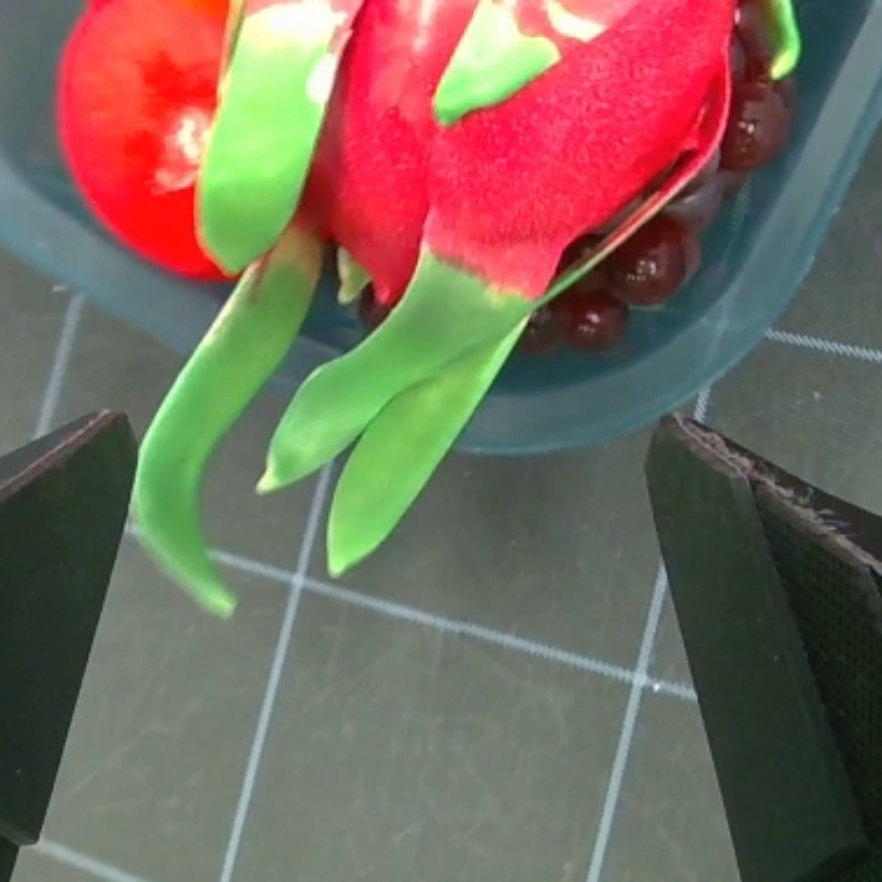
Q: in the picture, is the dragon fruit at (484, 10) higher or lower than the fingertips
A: Higher.
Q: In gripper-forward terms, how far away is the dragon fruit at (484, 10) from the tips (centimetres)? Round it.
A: 4 centimetres.
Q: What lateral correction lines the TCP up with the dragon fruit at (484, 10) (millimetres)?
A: Right by 15 millimetres.
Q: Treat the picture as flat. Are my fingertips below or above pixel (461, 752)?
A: Above.
